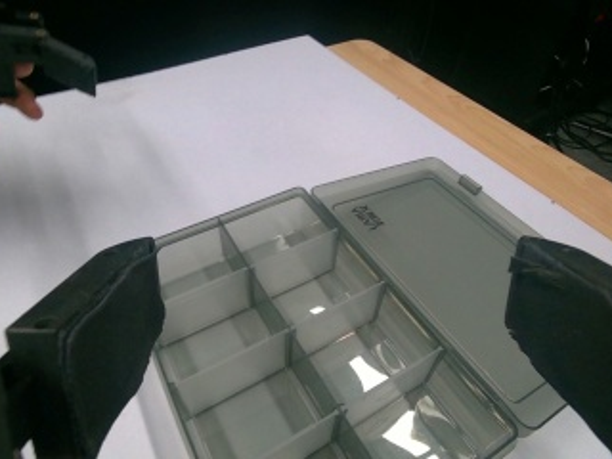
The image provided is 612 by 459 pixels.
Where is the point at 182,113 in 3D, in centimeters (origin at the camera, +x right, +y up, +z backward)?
(-13.1, 12.3, -43.7)

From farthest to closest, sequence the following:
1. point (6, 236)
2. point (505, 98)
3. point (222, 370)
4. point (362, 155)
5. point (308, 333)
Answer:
point (505, 98)
point (362, 155)
point (6, 236)
point (308, 333)
point (222, 370)

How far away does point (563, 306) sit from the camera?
7.8cm

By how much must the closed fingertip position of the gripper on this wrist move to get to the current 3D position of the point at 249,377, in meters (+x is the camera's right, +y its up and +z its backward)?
(-0.037, -0.076, -0.118)

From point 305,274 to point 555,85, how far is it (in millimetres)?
1574

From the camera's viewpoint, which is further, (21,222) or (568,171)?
(568,171)

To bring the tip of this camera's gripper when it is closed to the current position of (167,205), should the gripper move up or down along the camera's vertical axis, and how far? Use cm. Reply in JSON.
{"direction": "up", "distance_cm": 2.6}

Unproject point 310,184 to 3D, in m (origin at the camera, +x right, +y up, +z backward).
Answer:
(0.004, 0.039, -0.365)

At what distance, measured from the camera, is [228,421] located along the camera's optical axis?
0.738ft

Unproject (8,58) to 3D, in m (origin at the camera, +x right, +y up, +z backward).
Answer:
(-0.188, 0.108, -0.256)

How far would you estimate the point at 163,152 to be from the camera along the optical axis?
392 millimetres

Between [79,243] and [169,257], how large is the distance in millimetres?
90

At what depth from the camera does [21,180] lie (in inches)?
14.08

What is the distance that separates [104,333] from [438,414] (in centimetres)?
21.4

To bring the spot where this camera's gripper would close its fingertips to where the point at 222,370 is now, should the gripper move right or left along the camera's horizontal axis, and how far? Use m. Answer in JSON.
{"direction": "left", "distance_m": 0.048}

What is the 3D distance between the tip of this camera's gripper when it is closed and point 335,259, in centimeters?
17.9

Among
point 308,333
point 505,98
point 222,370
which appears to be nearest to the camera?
point 222,370

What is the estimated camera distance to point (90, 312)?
0.062m

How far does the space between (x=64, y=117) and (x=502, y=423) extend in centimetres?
46.5

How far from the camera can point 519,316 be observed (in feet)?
0.294

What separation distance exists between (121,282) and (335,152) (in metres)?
0.342

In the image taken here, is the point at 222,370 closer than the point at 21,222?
Yes

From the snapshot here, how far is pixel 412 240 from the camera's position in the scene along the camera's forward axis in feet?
1.008

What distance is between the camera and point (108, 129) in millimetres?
415

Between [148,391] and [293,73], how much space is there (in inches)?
15.63

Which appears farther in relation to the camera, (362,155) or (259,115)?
(259,115)

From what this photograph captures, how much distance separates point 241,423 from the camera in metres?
0.225
